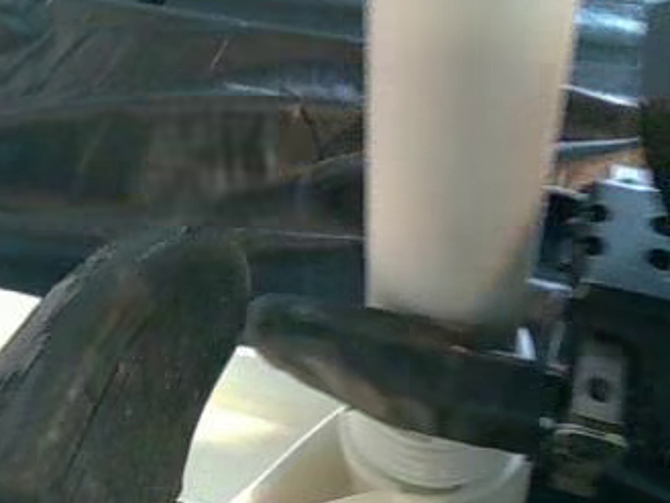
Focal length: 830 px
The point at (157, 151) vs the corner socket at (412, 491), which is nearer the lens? the corner socket at (412, 491)
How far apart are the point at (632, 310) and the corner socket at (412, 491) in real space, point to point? about 0.091 metres
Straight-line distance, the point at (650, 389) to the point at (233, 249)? about 0.113 metres
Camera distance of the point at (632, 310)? about 0.171 metres
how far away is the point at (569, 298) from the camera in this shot about 0.183 metres
